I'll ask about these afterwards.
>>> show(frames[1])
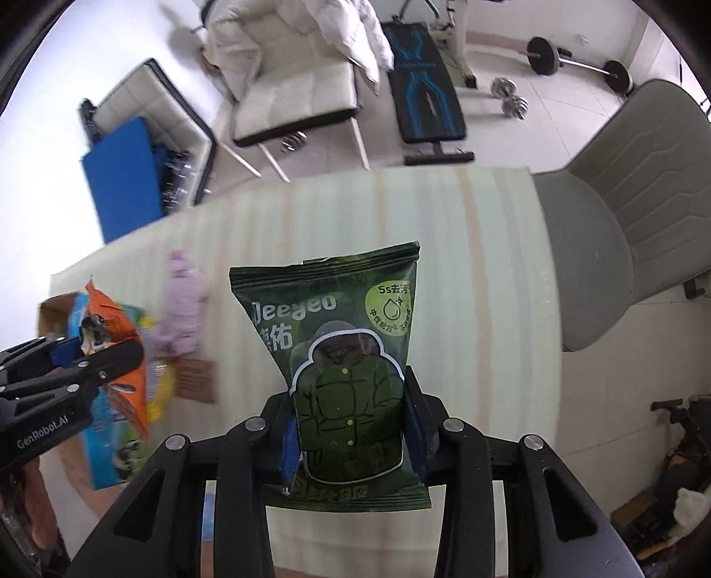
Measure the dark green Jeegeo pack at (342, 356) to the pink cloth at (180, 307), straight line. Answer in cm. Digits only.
23.4
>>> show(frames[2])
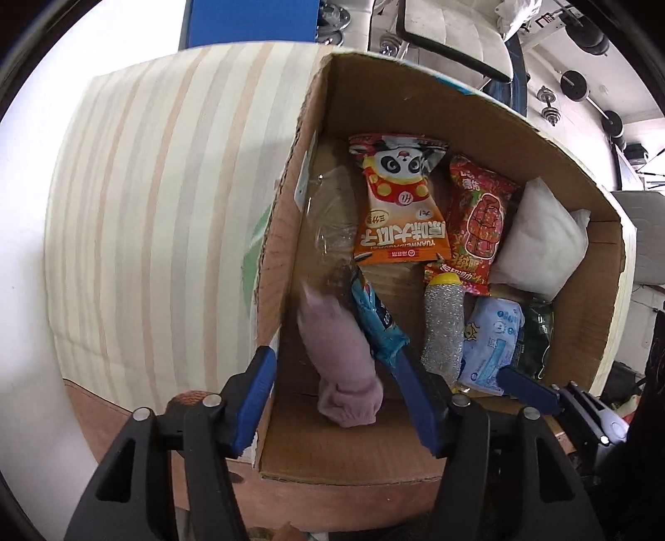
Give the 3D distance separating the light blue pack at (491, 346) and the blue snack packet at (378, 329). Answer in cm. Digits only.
11.9
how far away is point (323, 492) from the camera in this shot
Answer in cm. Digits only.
26.3
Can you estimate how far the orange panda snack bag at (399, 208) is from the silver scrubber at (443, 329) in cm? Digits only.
9.9
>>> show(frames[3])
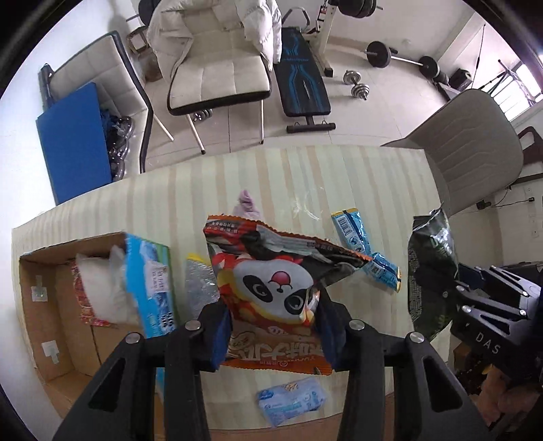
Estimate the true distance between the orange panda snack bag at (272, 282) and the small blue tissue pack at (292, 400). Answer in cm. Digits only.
26.1
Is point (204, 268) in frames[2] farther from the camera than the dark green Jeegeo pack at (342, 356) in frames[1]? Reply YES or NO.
YES.
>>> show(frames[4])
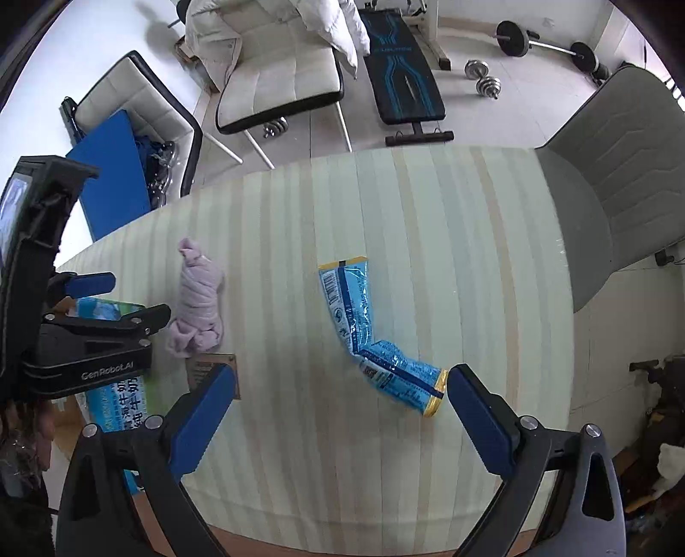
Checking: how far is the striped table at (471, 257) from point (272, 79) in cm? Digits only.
84.5
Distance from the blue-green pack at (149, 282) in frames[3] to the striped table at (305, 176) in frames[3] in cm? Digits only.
25.6
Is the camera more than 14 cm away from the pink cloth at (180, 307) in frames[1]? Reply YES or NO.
YES.
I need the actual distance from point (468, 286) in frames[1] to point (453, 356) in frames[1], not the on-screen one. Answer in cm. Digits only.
5.8
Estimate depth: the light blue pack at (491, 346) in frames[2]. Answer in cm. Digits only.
20.4
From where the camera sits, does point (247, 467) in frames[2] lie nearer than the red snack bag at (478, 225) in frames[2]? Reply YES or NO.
NO.
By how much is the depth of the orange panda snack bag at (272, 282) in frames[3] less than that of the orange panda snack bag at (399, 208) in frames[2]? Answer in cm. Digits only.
8.9
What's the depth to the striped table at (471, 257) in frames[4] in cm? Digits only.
20.7
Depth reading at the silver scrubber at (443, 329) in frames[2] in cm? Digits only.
18.6
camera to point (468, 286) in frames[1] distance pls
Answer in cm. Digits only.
20.7
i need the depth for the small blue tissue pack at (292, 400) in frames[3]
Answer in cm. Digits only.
22.5
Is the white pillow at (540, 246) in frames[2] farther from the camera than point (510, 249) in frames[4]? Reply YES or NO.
NO.
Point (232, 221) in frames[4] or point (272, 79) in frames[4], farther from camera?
point (272, 79) in frames[4]
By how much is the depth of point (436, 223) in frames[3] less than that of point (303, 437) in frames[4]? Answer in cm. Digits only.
6.5
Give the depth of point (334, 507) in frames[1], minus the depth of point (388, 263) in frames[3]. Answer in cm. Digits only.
-19.3
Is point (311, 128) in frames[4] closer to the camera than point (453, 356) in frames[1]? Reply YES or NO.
NO.
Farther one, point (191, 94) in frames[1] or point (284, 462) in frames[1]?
point (191, 94) in frames[1]
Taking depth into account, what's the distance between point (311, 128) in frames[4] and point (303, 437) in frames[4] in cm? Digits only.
120.7
